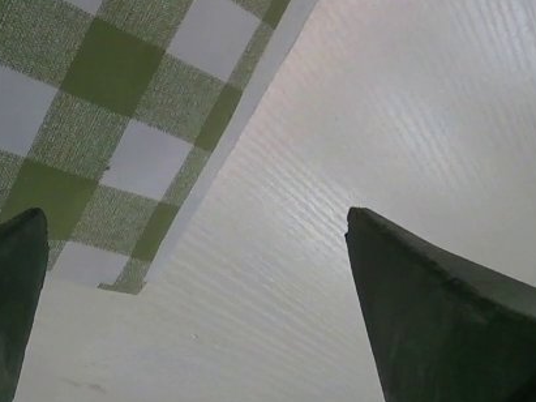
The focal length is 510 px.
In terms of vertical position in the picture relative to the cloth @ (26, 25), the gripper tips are further down.
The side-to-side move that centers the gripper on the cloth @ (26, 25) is 1.8 inches left.
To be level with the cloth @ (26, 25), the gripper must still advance 1.5 inches.
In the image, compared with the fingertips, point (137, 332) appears lower.
